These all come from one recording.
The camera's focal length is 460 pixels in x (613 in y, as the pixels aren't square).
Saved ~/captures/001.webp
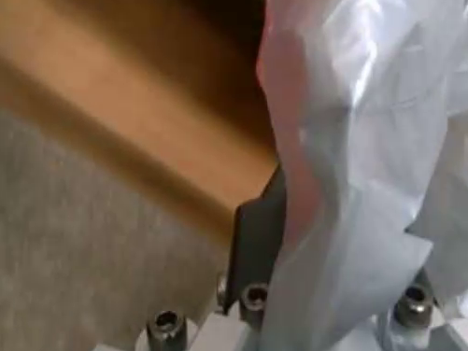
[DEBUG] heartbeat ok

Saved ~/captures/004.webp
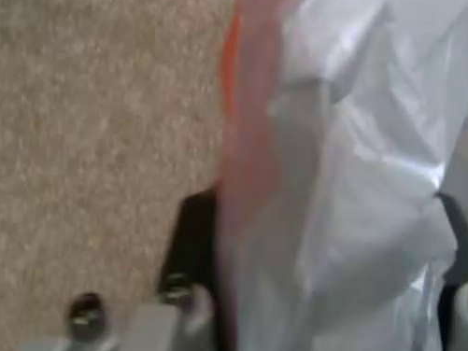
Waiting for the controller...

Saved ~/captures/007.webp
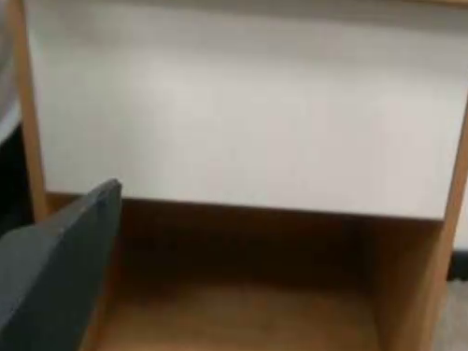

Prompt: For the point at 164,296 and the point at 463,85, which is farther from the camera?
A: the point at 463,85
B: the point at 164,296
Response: B

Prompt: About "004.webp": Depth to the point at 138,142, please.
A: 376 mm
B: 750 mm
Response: A

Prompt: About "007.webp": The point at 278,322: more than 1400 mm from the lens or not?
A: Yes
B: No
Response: B

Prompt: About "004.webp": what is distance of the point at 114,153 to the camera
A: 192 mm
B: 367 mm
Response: B

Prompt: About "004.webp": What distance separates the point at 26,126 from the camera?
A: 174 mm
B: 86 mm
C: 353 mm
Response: C

